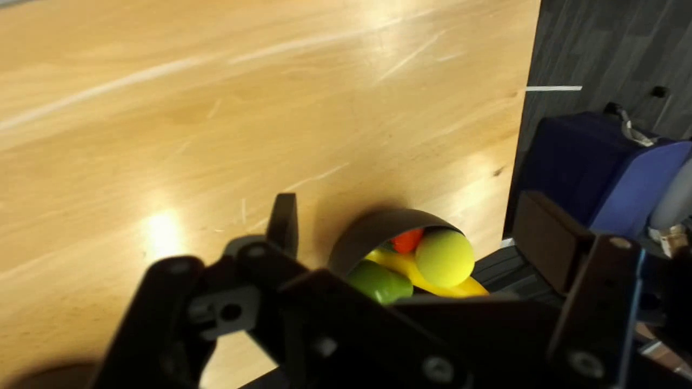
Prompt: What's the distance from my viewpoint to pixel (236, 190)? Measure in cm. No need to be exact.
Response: 34

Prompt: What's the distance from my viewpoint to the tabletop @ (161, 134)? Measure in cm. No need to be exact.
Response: 29

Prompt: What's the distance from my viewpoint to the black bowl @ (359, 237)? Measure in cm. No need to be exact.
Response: 40

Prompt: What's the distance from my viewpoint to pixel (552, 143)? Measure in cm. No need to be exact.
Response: 204

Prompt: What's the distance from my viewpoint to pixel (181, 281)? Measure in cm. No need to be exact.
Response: 10

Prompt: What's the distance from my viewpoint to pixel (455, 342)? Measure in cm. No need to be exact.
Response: 8

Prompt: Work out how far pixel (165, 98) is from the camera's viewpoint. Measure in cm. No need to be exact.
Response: 28

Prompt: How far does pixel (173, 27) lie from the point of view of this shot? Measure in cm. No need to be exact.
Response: 26

